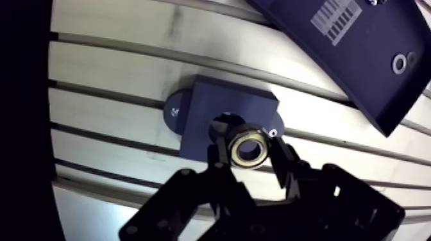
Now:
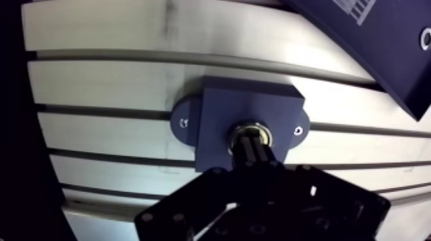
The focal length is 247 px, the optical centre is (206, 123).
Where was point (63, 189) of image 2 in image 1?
[56, 164]
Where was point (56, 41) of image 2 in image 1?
[77, 27]
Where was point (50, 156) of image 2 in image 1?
[51, 130]
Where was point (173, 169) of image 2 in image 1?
[159, 156]
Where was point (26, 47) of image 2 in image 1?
[51, 28]
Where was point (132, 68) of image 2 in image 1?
[138, 60]
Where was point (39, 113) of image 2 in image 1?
[50, 89]
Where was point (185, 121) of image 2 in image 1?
[176, 111]
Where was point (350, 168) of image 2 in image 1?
hidden
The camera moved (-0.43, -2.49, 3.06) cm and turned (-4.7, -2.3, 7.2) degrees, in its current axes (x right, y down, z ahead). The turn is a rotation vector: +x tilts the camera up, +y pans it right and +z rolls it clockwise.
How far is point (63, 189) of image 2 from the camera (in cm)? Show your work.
In image 1: (56, 164)
Lens distortion: too large to triangulate
Depth by eye: about 24.3 cm
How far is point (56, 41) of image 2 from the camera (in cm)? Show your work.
In image 1: (77, 27)
Lens distortion: too large to triangulate
Depth by eye: about 15.9 cm
